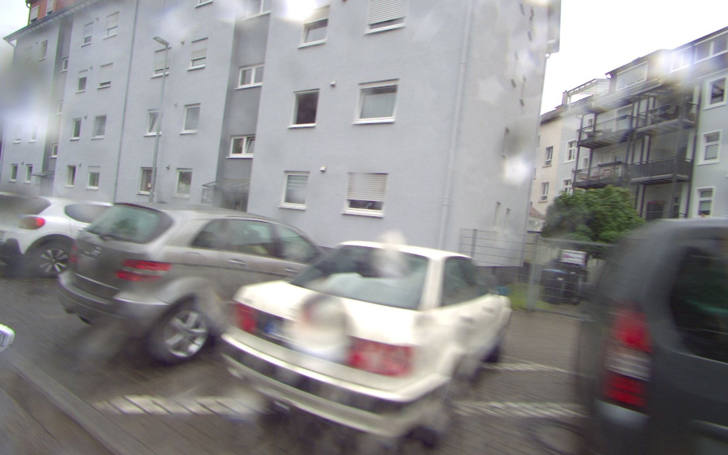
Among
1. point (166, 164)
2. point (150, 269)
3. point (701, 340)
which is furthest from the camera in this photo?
point (166, 164)

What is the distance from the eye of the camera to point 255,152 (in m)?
14.0

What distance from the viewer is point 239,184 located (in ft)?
49.0

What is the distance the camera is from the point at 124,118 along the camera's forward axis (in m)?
19.3

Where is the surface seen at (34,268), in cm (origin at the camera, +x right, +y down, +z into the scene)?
(-586, 53, 661)

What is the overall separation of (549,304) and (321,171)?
8.28m

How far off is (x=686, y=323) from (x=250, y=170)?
14451mm

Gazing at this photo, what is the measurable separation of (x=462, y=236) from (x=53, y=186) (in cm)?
2571

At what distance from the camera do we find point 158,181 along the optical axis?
1738 centimetres

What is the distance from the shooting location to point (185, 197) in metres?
16.4

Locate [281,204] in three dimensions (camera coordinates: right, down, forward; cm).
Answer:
(-298, -112, 1327)

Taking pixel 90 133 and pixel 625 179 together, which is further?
pixel 625 179

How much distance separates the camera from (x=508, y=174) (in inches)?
590

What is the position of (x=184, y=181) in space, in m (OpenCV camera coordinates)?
(-8.31, -2.49, 17.19)

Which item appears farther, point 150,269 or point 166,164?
point 166,164

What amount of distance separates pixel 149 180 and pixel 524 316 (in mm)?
19196

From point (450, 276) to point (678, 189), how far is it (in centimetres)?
3038

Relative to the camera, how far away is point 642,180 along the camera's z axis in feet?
81.6

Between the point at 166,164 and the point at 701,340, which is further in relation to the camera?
the point at 166,164

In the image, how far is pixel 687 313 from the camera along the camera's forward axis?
1.83m

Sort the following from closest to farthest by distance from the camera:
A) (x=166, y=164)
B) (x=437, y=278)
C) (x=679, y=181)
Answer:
(x=437, y=278)
(x=166, y=164)
(x=679, y=181)

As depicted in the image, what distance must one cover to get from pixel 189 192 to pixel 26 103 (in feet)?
67.9

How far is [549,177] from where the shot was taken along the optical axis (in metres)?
35.5
